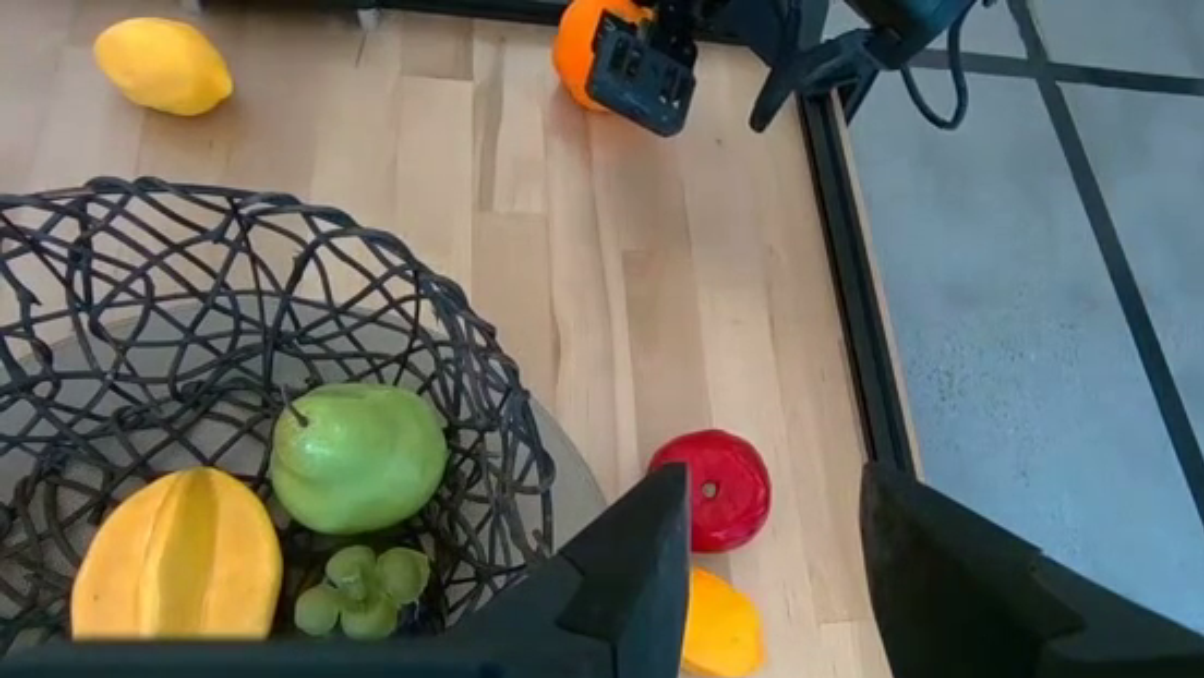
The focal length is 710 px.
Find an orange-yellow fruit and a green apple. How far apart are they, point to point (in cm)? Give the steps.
Orange-yellow fruit: at (182, 565), depth ≈ 28.3 cm
Green apple: at (356, 437), depth ≈ 30.0 cm
Gap across the image ≈ 8.1 cm
Depth gap = 30.0 − 28.3 = 1.7 cm
Total distance = √(gap across the image² + depth gap²) = √(8.1² + 1.7²) = 8.3 cm
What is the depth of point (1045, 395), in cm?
146.9
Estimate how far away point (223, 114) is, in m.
0.440
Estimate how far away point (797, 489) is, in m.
0.437
